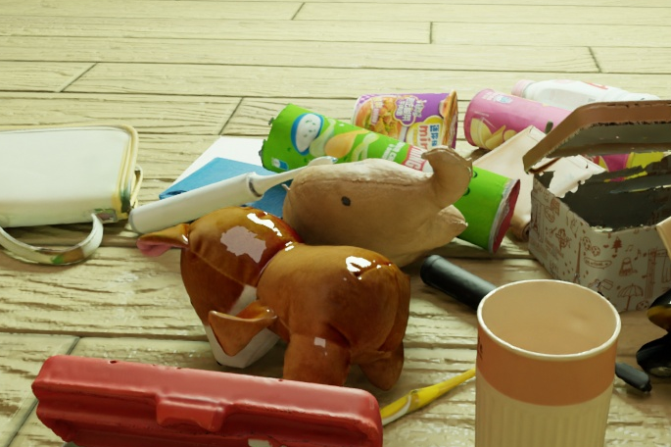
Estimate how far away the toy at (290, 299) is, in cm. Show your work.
Opposite edges: (138, 247), (410, 306)
Real span across the view ≈ 19.6 cm
Span in pixels = sqrt((410 - 138)^2 + (306 - 247)^2) = 278 px
Focal length ≈ 900 px
Distance from the camera = focal length * real span / span in pixels = 900 * 19.6 / 278 = 63.5 cm
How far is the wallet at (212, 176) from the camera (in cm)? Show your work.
Opposite edges: (159, 195), (282, 214)
Real span across the view ≈ 12.0 cm
Span in pixels = sqrt((282 - 159)^2 + (214 - 195)^2) = 124 px
Distance from the camera = focal length * real span / span in pixels = 900 * 12.0 / 124 = 87.1 cm
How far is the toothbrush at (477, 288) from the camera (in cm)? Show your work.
Opposite edges: (421, 265), (652, 387)
Real span across the view ≈ 19.9 cm
Span in pixels = sqrt((652 - 421)^2 + (387 - 265)^2) = 261 px
Distance from the camera = focal length * real span / span in pixels = 900 * 19.9 / 261 = 68.6 cm
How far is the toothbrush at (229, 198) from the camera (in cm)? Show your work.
Opposite edges: (128, 224), (333, 162)
Real span across the view ≈ 18.8 cm
Span in pixels = sqrt((333 - 128)^2 + (224 - 162)^2) = 214 px
Distance from the camera = focal length * real span / span in pixels = 900 * 18.8 / 214 = 79.1 cm
